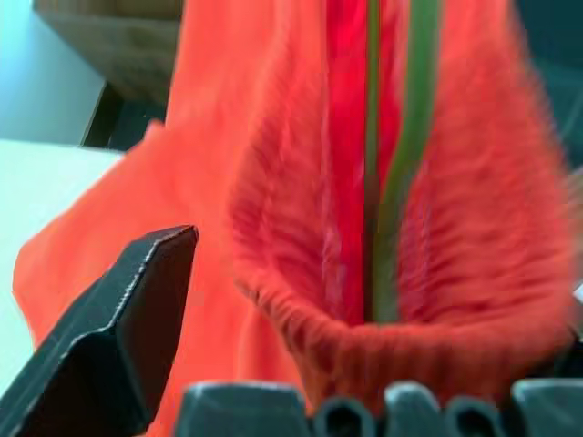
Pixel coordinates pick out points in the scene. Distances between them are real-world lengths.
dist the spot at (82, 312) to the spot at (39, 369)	1.0 centimeters
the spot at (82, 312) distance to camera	6.2 centimeters
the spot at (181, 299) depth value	8.8 centimeters
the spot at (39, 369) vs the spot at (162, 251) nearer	the spot at (39, 369)
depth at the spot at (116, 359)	6.0 centimeters
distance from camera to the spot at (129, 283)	6.6 centimeters
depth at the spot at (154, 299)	7.2 centimeters
